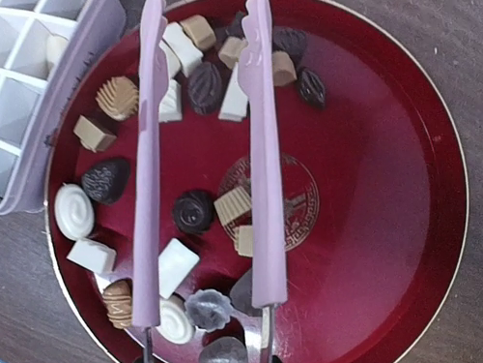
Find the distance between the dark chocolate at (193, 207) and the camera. ~8.1 inches
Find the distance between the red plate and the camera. ~8.4 inches
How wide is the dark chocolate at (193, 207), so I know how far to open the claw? ~1.0 inches
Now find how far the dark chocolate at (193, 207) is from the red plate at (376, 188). ~5.2 inches
